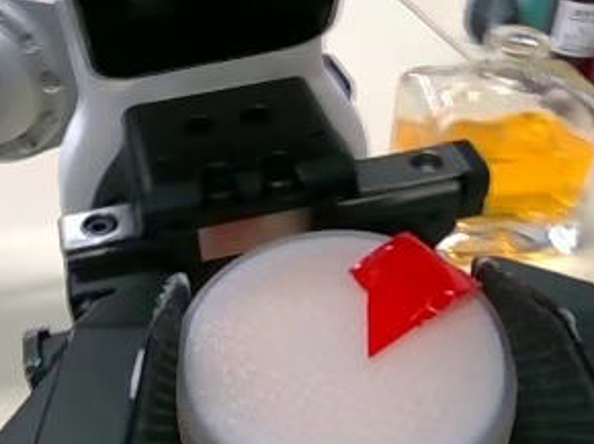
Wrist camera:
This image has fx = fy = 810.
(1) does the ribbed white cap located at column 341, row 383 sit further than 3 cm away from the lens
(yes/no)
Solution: yes
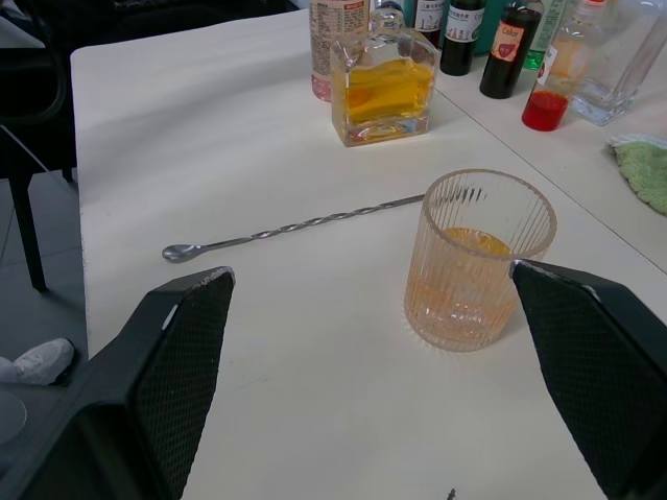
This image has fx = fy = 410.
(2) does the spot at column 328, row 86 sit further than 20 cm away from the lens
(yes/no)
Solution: yes
